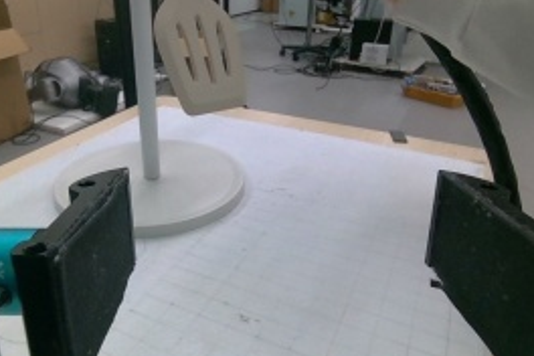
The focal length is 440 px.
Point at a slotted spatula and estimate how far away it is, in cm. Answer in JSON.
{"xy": [195, 29], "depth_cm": 33.7}
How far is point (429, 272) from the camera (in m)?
0.372
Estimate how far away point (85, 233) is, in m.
0.079
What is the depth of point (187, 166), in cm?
51.8
